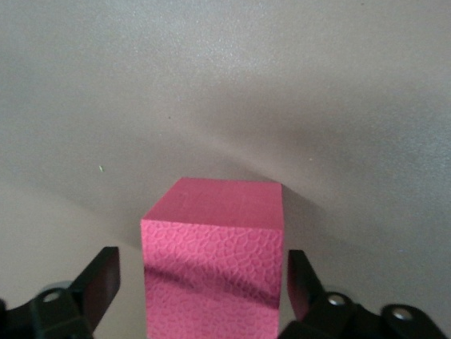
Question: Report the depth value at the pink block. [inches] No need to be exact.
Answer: 5 inches

